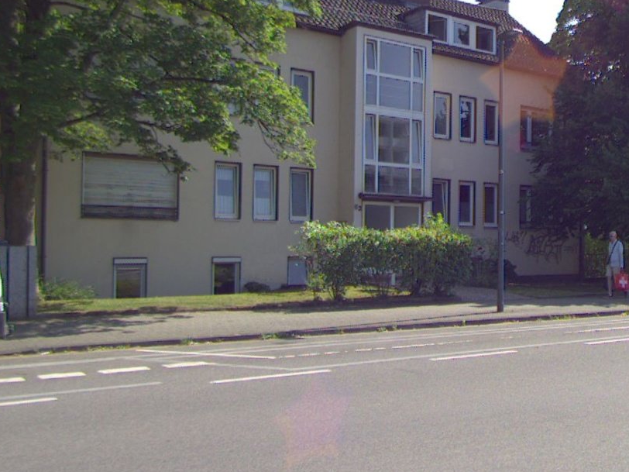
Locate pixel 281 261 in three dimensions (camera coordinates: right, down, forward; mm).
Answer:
(-901, 722, 22829)

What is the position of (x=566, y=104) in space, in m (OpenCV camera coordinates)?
(8.63, -4.37, 25.20)

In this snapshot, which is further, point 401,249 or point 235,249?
point 235,249

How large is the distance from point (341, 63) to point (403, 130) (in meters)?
3.02

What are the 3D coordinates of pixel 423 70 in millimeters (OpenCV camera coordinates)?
(3462, -5042, 23979)

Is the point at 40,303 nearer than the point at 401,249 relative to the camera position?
Yes

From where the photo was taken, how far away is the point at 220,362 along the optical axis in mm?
9496

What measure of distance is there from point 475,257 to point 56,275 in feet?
36.4

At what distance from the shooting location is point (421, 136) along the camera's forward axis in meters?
24.0

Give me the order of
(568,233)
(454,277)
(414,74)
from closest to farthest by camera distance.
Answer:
(454,277) < (414,74) < (568,233)

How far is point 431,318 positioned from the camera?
14297 millimetres

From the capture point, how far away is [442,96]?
25671 mm

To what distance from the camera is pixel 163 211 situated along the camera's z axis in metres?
21.3

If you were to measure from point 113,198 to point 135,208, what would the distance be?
0.60m

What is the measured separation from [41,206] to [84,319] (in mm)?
7408

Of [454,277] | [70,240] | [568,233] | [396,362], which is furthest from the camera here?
[568,233]

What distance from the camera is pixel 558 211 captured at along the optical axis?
26.5m

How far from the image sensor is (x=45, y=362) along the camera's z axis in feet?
31.8

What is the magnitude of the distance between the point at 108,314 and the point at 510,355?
746 centimetres

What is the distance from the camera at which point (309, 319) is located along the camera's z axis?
1364 cm

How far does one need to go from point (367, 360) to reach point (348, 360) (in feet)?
0.94

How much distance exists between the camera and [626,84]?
22939 millimetres

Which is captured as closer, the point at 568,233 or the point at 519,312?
the point at 519,312
